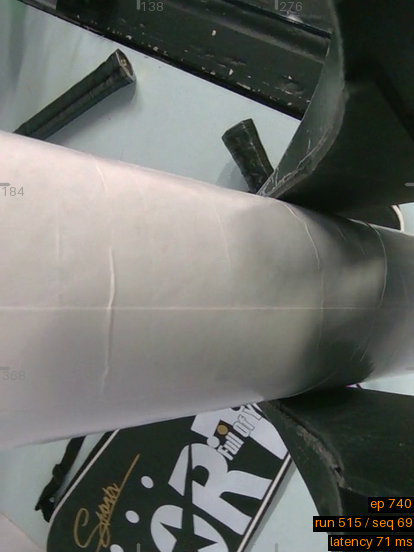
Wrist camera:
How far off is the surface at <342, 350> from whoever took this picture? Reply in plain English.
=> About 0.099 m from the camera.
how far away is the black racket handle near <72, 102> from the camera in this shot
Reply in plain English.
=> Its depth is about 0.393 m.
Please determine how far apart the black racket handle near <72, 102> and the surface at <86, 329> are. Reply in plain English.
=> I'd say 0.400 m.
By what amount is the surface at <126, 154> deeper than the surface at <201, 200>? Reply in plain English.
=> 0.315 m behind.
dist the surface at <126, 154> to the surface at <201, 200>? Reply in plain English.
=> Just about 0.345 m.
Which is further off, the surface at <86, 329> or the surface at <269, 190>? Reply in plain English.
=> It's the surface at <269, 190>.
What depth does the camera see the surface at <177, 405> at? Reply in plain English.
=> I'd estimate 0.079 m.
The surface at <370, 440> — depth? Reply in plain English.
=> The depth is 0.070 m.
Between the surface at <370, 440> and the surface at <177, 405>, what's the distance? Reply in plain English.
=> I get 0.039 m.
